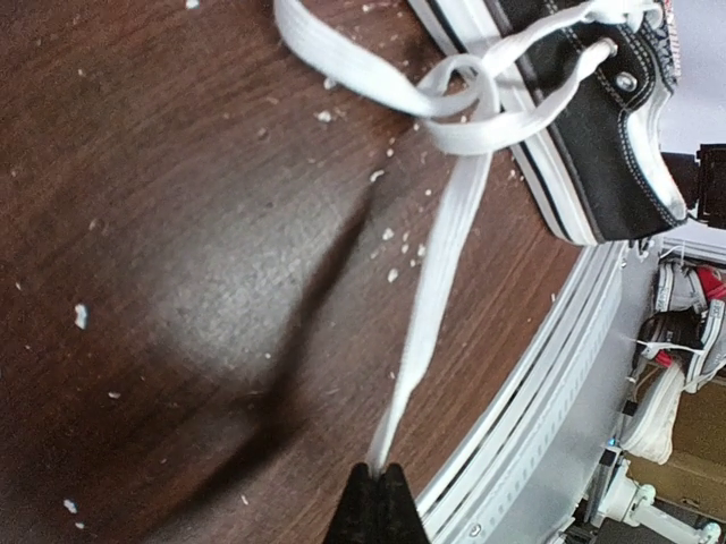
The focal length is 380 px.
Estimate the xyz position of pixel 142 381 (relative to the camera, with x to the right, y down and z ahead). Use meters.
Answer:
(-0.053, 0.022, 0.075)

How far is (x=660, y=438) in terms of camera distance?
1.496 feet

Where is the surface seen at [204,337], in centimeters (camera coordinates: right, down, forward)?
(-4.0, 1.3, 8.4)

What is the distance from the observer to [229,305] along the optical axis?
87 millimetres

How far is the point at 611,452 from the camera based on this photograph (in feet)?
1.76

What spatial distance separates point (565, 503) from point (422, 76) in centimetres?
56.1

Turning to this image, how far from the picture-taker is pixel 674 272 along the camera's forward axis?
1.668 ft

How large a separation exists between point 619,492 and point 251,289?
97.8 centimetres

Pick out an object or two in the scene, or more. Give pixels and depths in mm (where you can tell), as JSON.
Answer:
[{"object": "white lace", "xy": [437, 249]}, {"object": "shoe", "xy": [590, 125], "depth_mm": 136}, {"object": "loose crossing", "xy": [459, 108], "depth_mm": 107}]

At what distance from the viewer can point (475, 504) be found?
8.12 inches

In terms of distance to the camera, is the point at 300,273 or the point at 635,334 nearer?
the point at 300,273

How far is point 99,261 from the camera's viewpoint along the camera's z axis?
0.212 feet

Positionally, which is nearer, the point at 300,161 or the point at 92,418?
the point at 92,418

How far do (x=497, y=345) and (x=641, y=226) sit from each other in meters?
0.10

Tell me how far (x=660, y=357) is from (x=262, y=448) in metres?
0.69

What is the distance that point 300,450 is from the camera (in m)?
0.11

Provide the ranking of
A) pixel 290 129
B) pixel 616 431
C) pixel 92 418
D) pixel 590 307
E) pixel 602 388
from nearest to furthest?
pixel 92 418 < pixel 290 129 < pixel 590 307 < pixel 602 388 < pixel 616 431

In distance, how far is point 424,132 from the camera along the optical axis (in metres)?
0.12
